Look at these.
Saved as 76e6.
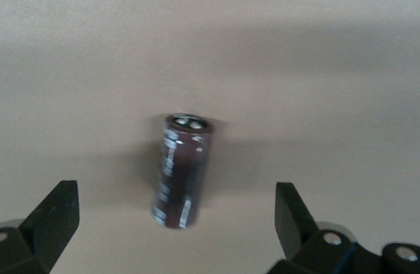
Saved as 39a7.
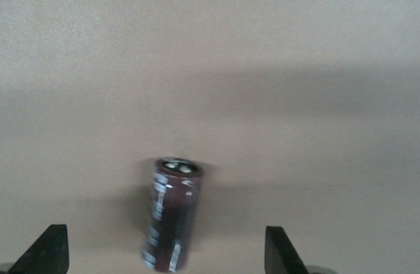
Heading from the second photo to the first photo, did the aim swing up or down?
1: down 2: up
1
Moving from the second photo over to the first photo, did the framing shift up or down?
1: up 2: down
2
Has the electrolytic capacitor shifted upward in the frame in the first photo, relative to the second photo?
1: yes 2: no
1
